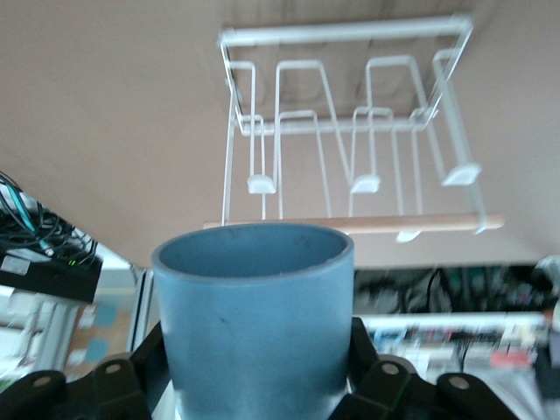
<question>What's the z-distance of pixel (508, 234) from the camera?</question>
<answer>74.4 cm</answer>
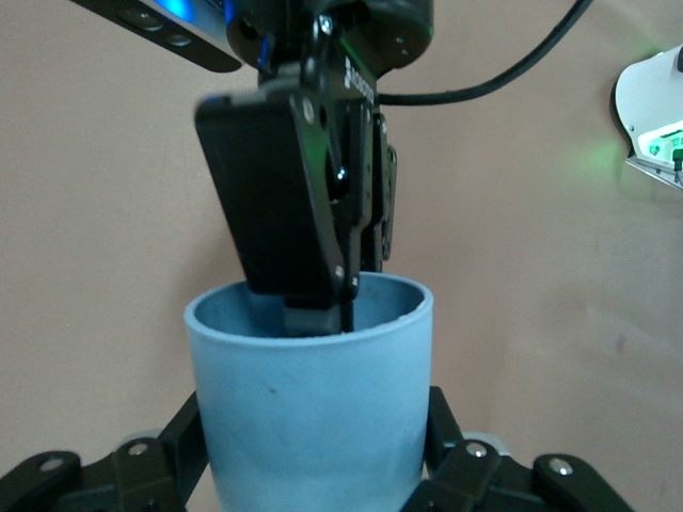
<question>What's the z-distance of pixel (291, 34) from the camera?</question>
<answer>12.6 cm</answer>
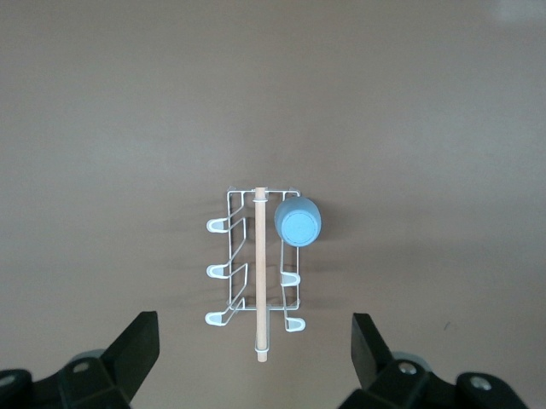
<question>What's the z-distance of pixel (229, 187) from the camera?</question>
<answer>62.0 cm</answer>
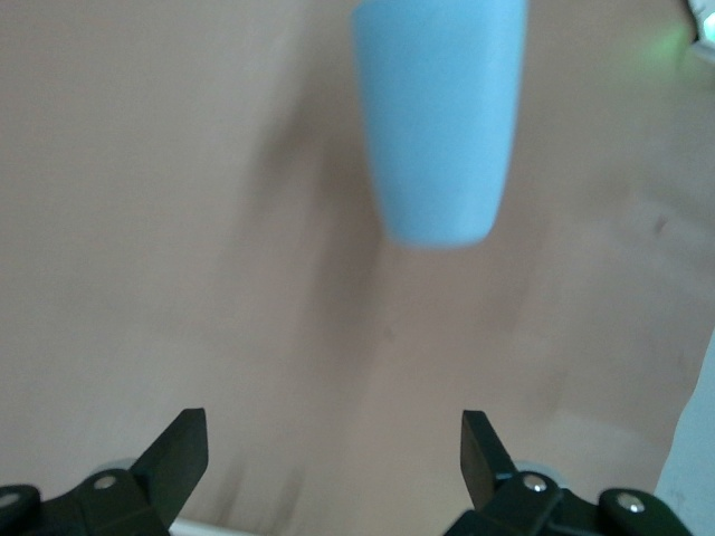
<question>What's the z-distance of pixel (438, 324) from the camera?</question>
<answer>58.1 cm</answer>
